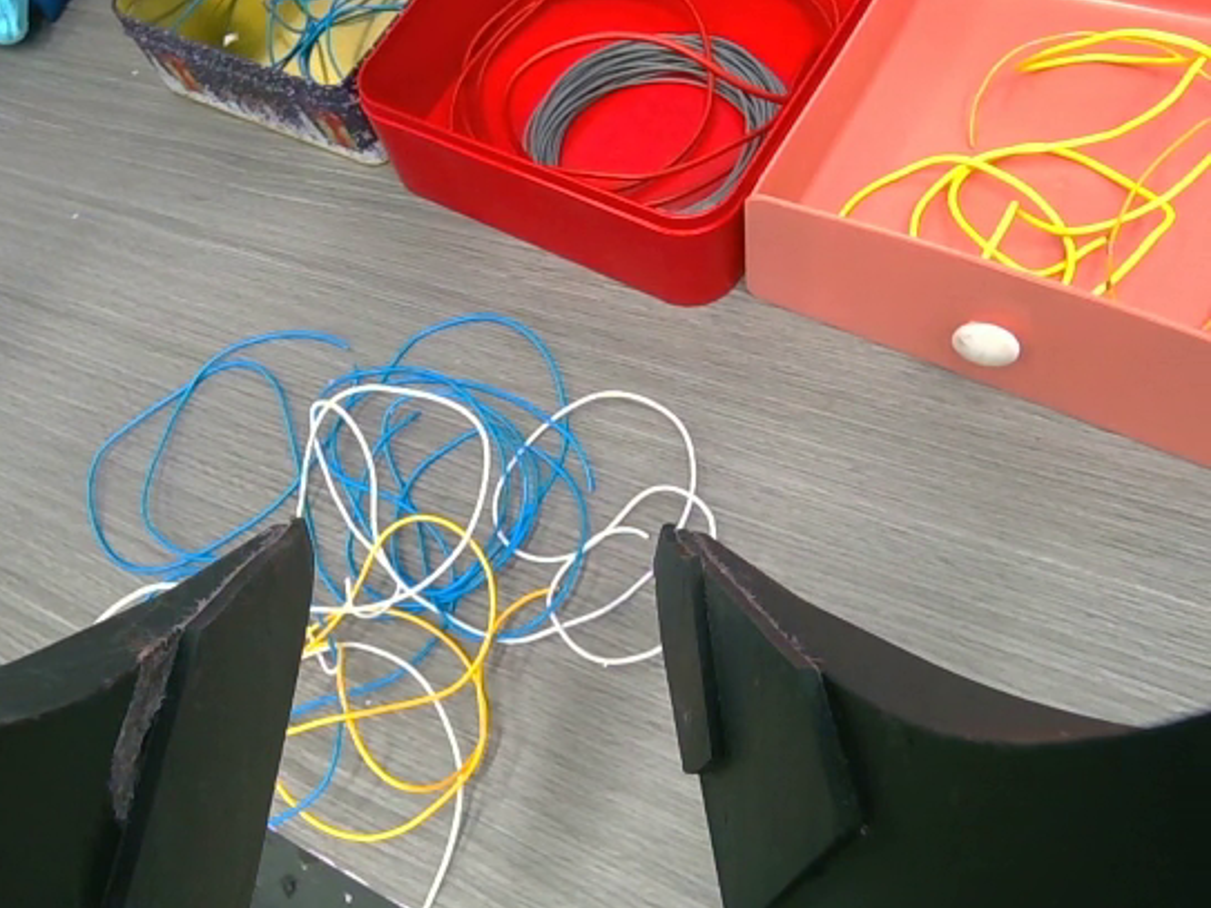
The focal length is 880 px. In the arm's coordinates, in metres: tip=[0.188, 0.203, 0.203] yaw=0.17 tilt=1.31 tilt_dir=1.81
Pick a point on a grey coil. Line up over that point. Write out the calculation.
Grey coil: at (623, 65)
Spot straight below the gripper: (631, 709)
Error right in the image ≈ 0.016 m
Error up in the image ≈ 0.295 m
Image right, in the arm's axes = (cos(yaw), sin(yaw)) = (cos(0.17), sin(0.17)) = (0.986, 0.169)
Image up, in the arm's axes = (-sin(yaw), cos(yaw)) = (-0.169, 0.986)
Move = error right * image right + error up * image up = 0.016 * (0.986, 0.169) + 0.295 * (-0.169, 0.986) = (-0.034, 0.294) m
Goal = tip + move = (0.188, 0.203) + (-0.034, 0.294) = (0.154, 0.497) m
Length of the move = sqrt((-0.034)^2 + 0.294^2) = 0.296 m
Lined up already (within 0.02 m)? 0.296 >= 0.02, so no
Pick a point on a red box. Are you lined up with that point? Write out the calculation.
Red box: at (679, 259)
Spot straight below the gripper: (631, 709)
Error right in the image ≈ 0.033 m
Error up in the image ≈ 0.164 m
Image right, in the arm's axes = (cos(yaw), sin(yaw)) = (cos(0.17), sin(0.17)) = (0.986, 0.169)
Image up, in the arm's axes = (-sin(yaw), cos(yaw)) = (-0.169, 0.986)
Move = error right * image right + error up * image up = 0.033 * (0.986, 0.169) + 0.164 * (-0.169, 0.986) = (0.005, 0.167) m
Goal = tip + move = (0.188, 0.203) + (0.005, 0.167) = (0.193, 0.370) m
Length of the move = sqrt(0.005^2 + 0.167^2) = 0.167 m
Lined up (within 0.02 m)? 0.167 >= 0.02, so no
